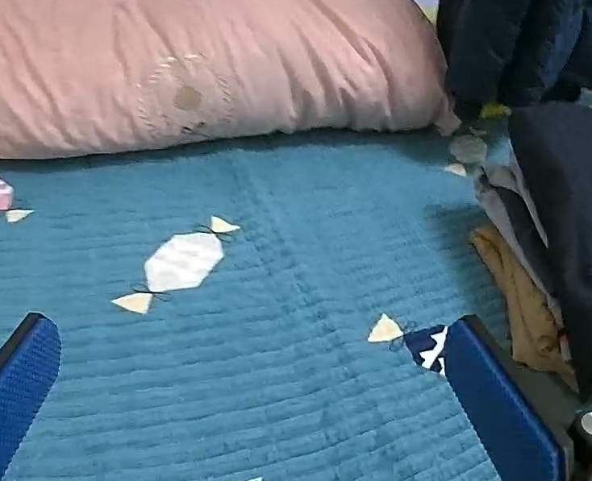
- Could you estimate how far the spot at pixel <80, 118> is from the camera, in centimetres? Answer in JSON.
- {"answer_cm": 54.3}
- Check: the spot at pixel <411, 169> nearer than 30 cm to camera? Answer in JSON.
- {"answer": false}
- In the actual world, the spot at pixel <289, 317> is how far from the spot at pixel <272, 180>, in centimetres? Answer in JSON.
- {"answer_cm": 22.2}
